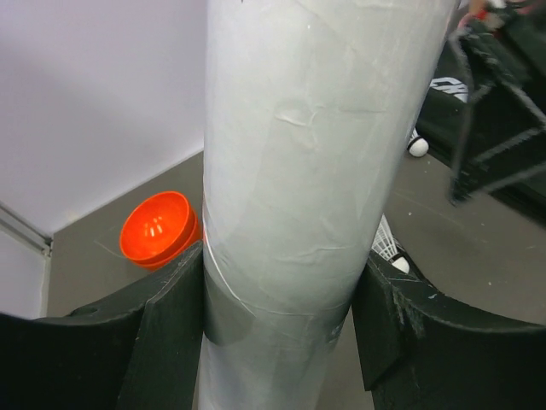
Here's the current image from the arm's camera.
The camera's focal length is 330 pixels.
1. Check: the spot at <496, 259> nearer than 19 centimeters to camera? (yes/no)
no
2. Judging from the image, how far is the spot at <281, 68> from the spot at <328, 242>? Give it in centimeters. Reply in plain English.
The spot at <281, 68> and the spot at <328, 242> sit about 4.4 centimeters from each other.
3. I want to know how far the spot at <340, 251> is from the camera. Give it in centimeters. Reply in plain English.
In this image, the depth of the spot at <340, 251> is roughly 9.0 centimeters.
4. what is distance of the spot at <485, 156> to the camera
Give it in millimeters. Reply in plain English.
From the lens, the spot at <485, 156> is about 222 millimeters away.
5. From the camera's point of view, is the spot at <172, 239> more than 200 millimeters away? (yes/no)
yes
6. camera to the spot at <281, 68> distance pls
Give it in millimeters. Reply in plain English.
From where the picture was taken, the spot at <281, 68> is about 67 millimeters away.
